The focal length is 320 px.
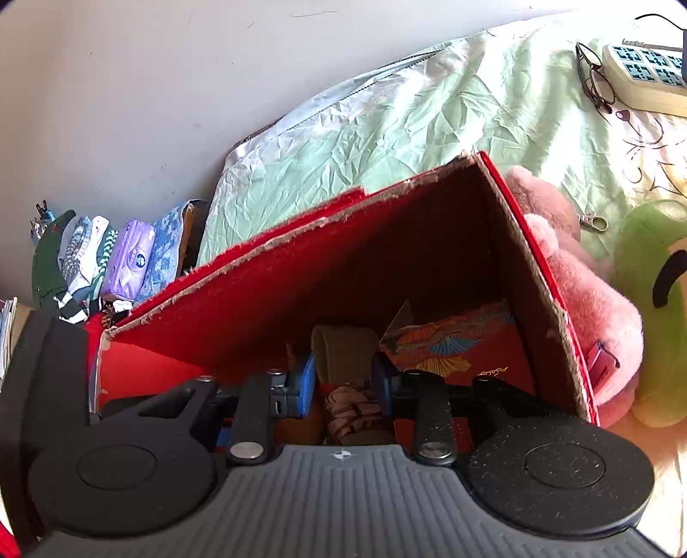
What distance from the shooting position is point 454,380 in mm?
158

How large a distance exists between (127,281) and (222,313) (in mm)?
428

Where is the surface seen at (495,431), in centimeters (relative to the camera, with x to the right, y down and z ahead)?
(3.4, 3.4, 6.0)

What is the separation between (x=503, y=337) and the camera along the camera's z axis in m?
0.155

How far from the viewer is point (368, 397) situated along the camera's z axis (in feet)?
0.632

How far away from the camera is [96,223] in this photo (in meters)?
0.553

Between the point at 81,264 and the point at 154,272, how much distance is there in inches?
8.63

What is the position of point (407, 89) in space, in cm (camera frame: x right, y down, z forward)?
(7.9, -23.6, 34.6)

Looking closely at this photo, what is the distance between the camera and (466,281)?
187 millimetres

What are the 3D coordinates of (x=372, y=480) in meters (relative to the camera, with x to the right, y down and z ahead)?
(0.005, 0.036, 0.049)

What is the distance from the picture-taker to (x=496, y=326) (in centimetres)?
15.9

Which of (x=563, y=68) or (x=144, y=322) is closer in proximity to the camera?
(x=144, y=322)

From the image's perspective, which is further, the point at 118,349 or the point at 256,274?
the point at 118,349

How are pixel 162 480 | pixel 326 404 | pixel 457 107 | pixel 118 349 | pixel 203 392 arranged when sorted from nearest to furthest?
pixel 162 480 < pixel 203 392 < pixel 326 404 < pixel 118 349 < pixel 457 107

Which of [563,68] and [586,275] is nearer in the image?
[586,275]

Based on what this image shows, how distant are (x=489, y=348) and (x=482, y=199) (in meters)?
0.080

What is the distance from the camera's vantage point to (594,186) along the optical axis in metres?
0.193

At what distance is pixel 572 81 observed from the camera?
9.12 inches

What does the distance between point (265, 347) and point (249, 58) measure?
412mm

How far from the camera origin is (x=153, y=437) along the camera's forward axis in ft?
0.178

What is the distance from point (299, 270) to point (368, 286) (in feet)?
0.139

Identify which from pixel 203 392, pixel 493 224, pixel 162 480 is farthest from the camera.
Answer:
pixel 493 224

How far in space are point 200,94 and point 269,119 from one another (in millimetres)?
130
